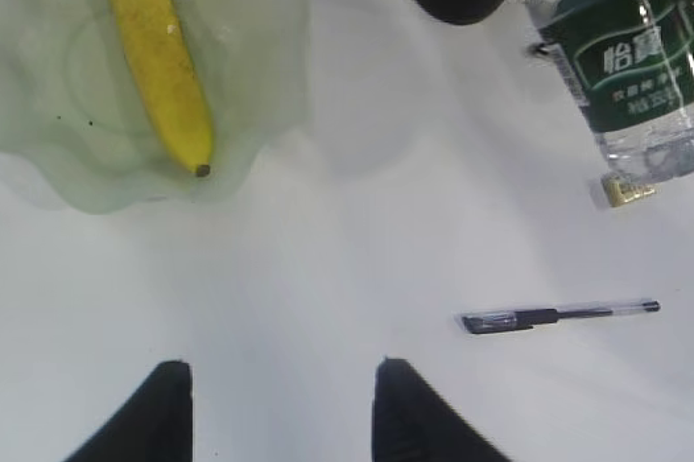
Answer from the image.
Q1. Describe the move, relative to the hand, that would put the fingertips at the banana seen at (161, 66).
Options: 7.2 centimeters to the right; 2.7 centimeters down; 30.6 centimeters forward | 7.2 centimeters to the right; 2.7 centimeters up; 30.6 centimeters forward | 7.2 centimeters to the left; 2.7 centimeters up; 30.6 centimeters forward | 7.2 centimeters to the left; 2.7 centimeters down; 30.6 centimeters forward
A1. 7.2 centimeters to the left; 2.7 centimeters up; 30.6 centimeters forward

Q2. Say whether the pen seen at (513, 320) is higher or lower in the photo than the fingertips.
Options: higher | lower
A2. higher

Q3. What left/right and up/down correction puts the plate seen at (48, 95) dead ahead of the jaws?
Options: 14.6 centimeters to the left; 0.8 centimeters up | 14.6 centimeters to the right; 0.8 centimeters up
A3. 14.6 centimeters to the left; 0.8 centimeters up

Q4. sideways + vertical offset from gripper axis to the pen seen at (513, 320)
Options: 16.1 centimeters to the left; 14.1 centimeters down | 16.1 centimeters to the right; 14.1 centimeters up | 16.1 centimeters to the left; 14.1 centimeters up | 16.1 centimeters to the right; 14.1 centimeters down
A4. 16.1 centimeters to the right; 14.1 centimeters down

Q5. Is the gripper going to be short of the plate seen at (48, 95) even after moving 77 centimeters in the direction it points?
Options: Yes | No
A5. No

